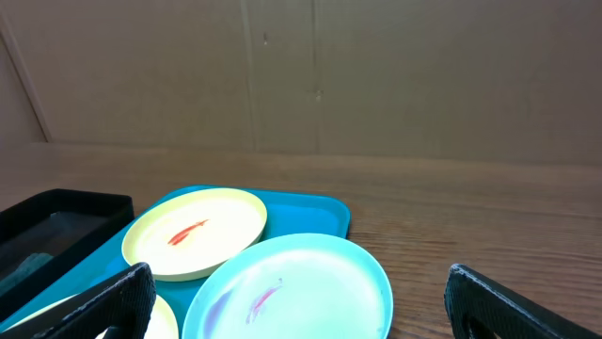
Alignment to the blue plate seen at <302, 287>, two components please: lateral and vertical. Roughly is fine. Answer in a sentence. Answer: Adjust 0.00 metres right and 0.17 metres down.
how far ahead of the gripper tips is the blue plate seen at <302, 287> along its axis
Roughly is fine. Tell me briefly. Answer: About 0.16 metres along the axis.
